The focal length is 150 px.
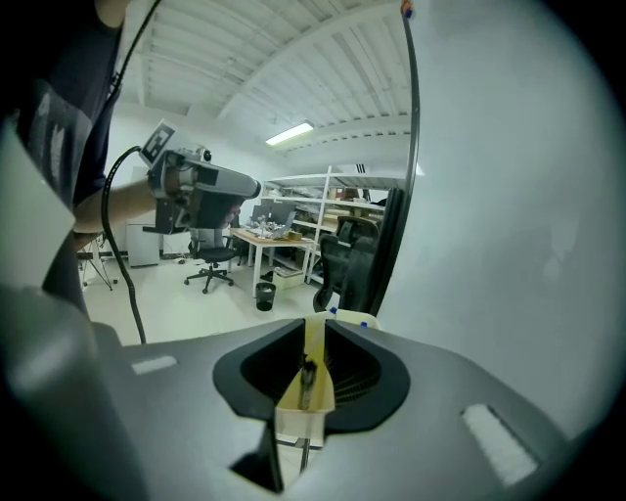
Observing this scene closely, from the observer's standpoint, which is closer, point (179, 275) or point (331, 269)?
point (331, 269)

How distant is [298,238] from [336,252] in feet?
4.016

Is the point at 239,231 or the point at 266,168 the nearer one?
the point at 239,231

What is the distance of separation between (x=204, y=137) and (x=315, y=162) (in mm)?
2295

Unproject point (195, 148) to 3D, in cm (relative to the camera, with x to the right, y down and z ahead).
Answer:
(-210.9, -179.1, 184.9)

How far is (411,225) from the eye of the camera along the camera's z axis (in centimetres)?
15.7

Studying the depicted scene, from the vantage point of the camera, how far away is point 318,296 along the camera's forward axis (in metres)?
1.176

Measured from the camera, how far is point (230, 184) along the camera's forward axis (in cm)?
15.9

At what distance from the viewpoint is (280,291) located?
2.068m

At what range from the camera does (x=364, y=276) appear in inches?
35.24

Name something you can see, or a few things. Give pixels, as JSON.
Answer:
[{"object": "slim dark marker", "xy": [306, 380]}]

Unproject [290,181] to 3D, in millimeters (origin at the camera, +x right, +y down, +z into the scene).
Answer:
(-531, -1453, 2931)

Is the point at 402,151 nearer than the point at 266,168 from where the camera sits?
Yes

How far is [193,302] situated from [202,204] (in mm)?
1787

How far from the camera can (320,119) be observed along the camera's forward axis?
6.690ft

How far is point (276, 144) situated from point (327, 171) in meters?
1.399

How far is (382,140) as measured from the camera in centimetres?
207.9

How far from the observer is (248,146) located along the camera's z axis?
103.46 inches
